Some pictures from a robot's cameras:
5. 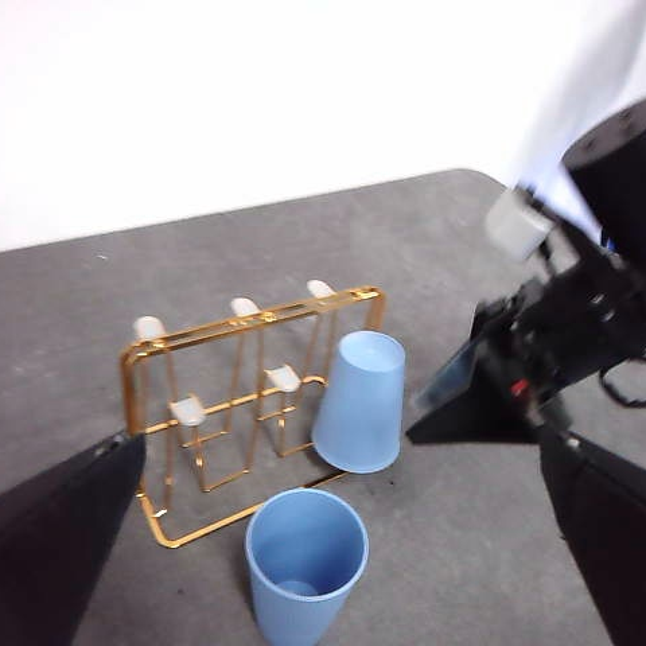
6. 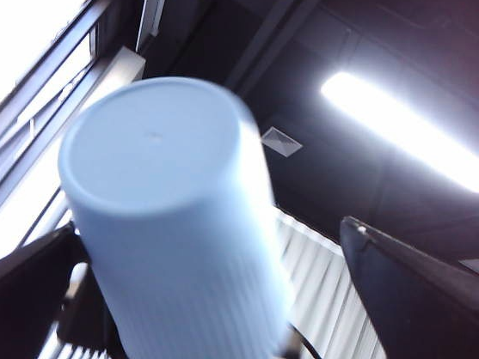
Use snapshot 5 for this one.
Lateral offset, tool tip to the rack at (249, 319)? The off-center distance of the rack at (249, 319) from the gripper centerline is 2.8 inches left.
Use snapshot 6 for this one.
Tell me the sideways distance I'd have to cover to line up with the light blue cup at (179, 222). The off-center distance of the light blue cup at (179, 222) from the gripper centerline is 0.3 inches left.
